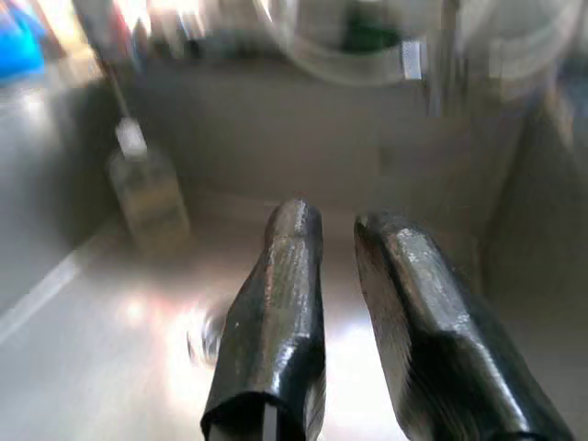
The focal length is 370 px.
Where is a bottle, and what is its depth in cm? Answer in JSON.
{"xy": [145, 188], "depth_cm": 46.5}
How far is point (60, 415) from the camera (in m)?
0.356
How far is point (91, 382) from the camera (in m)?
0.380
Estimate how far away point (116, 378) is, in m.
0.381
